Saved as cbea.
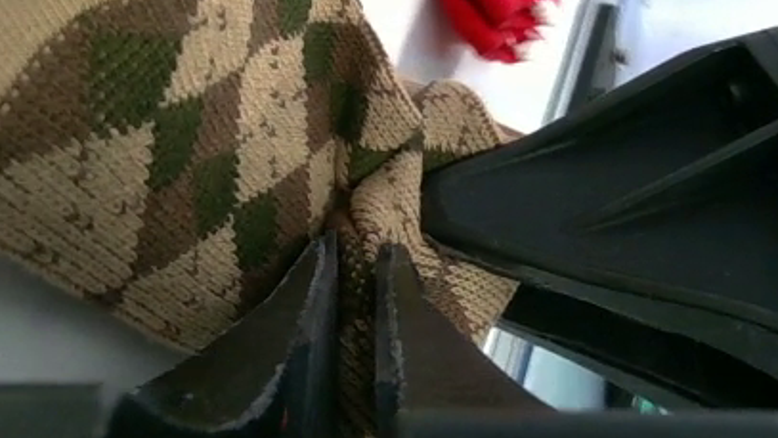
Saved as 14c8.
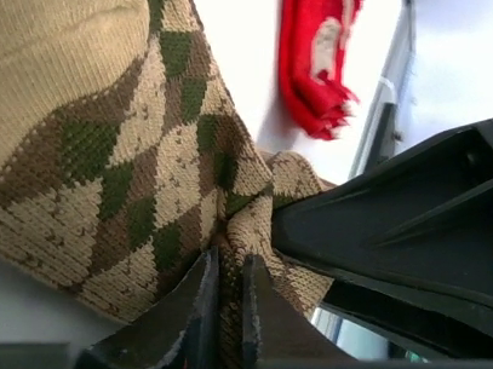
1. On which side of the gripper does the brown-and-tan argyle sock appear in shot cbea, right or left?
left
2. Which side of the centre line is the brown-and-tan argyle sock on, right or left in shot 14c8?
left
